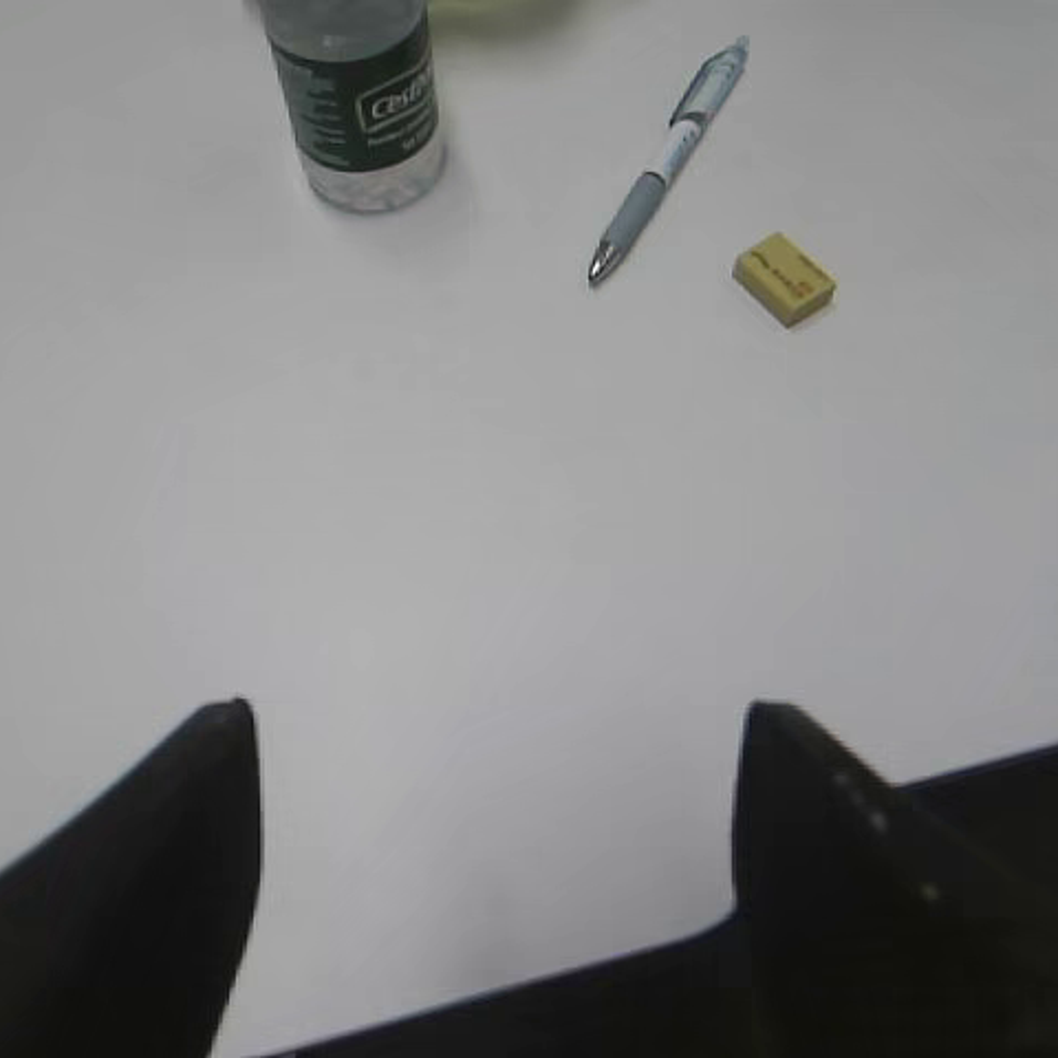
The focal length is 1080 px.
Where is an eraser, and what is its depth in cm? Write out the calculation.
Pixel: (783, 281)
Endpoints: (751, 248), (817, 310)
Size in the image = √((817 − 751)² + (310 − 248)²) = 91 px
Actual size ≈ 3.4 cm
Distance from the camera = focal length × actual size ÷ size in the image = 1080 × 3.4 ÷ 91 = 40.4 cm
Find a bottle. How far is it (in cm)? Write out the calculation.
Pixel: (349, 100)
Endpoints: (287, 110), (438, 92)
Size in the image = √((438 − 287)² + (110 − 92)²) = 152 px
Actual size ≈ 5.7 cm
Distance from the camera = focal length × actual size ÷ size in the image = 1080 × 5.7 ÷ 152 = 40.5 cm
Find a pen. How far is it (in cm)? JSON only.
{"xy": [668, 159], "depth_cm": 43.4}
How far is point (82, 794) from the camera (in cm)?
33.2
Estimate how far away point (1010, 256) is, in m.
0.413
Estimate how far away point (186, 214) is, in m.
0.444
